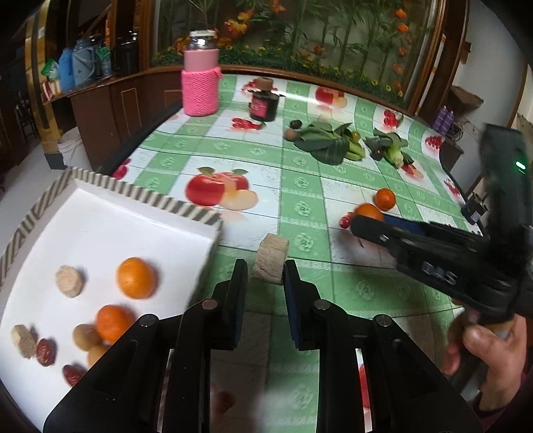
What's the straight distance from the beige cut chunk at pixel (x=270, y=258) over to the pink knitted jar at pixel (x=200, y=88)?
36.9 centimetres
Sanity check: how long is the beige cut chunk really?
2.9 centimetres
Determine the distance from the white tray at pixel (x=140, y=195) to the dark jar at pixel (x=264, y=103).
30.1 centimetres
which is deeper the white tray or the pink knitted jar at pixel (x=200, y=88)
The pink knitted jar
For a two-finger grasp, how wide is the beige cut chunk?
1.6 centimetres
Which one is more distant from the lens: the beige cut chunk or the dark jar at pixel (x=264, y=103)?
The dark jar
